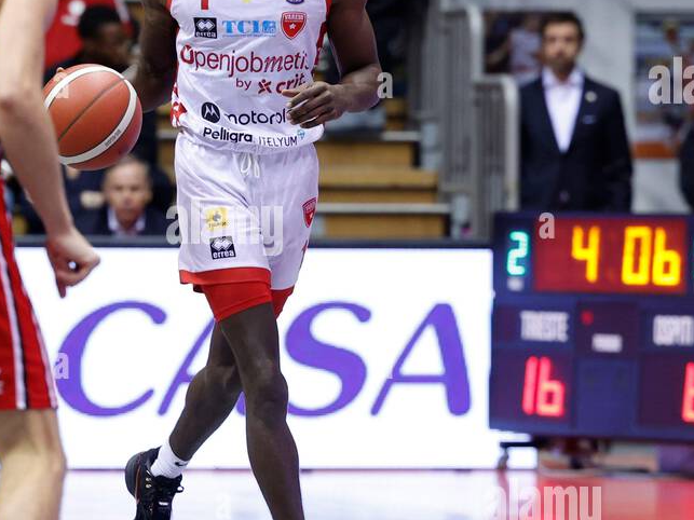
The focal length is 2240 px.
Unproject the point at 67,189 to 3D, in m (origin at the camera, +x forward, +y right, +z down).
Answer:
(13.00, -1.63, -0.41)

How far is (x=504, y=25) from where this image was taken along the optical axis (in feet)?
59.4

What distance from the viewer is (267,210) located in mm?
7315

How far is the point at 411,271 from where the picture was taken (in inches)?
498

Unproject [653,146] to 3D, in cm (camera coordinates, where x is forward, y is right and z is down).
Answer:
(1861, 252, -94)

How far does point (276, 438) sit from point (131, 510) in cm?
366

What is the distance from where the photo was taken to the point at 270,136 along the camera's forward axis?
732 centimetres

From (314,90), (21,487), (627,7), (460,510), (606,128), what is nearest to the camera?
(21,487)

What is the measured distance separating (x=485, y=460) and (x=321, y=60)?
12.1ft

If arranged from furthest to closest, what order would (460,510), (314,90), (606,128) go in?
(606,128), (460,510), (314,90)

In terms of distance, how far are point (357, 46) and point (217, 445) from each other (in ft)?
17.7

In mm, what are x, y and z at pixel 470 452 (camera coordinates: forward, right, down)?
(12611, 689, 1080)

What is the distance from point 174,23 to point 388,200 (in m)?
8.36

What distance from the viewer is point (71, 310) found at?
1221 cm

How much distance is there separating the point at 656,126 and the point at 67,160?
11842 millimetres

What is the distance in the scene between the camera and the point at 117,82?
7.40 metres

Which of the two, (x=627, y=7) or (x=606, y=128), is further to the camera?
(x=627, y=7)

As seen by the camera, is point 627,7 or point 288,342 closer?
point 288,342

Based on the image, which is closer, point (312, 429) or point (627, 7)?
point (312, 429)

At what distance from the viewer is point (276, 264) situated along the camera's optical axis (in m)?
7.33

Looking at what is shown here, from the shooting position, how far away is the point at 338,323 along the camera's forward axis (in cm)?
1246

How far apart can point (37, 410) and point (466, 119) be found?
33.7ft

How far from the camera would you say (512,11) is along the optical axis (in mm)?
18115
